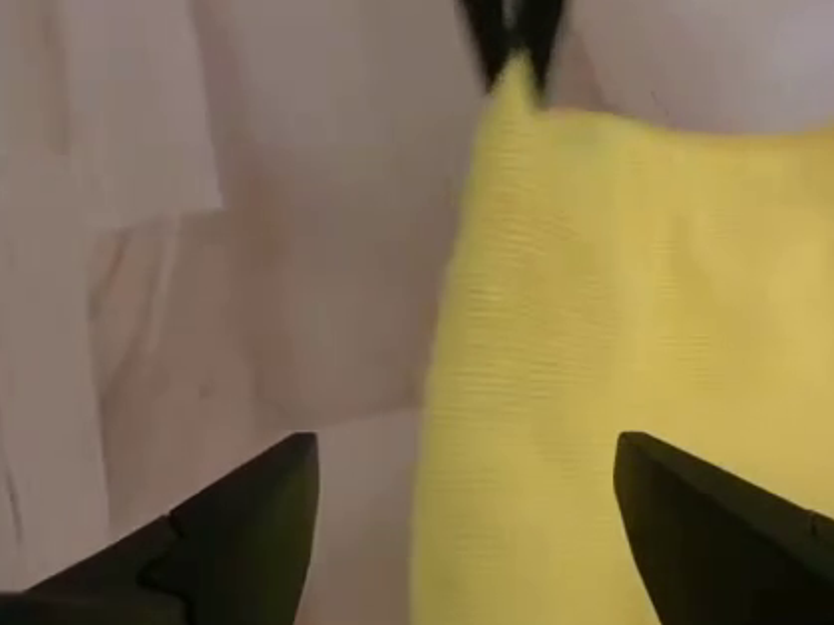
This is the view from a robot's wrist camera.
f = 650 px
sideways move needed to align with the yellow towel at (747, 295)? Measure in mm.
93 mm to the right
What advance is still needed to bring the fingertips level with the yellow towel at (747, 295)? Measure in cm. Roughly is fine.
~10 cm
